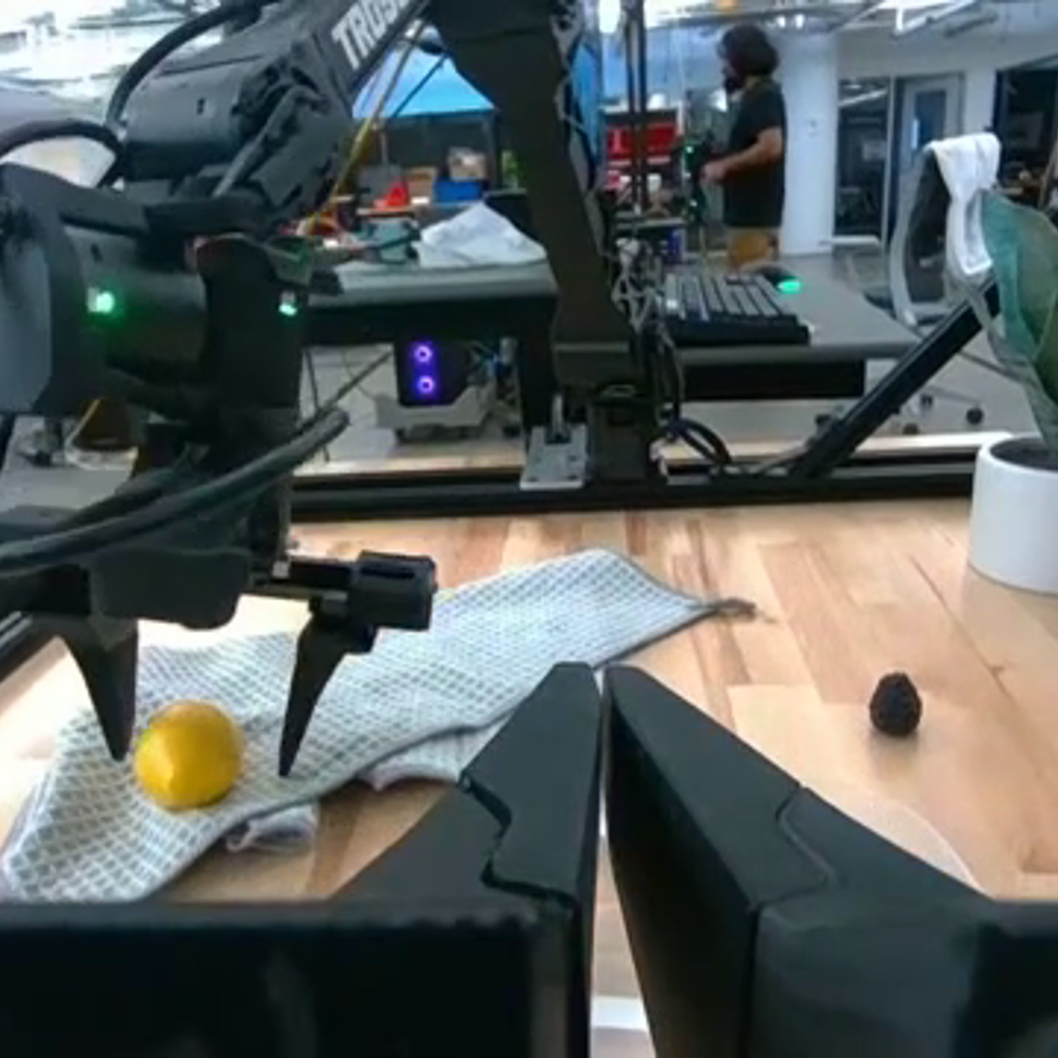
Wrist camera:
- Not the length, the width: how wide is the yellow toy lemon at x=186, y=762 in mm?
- Around 42mm, I'd say.
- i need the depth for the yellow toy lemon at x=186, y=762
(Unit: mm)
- Roughly 395mm from the viewpoint.
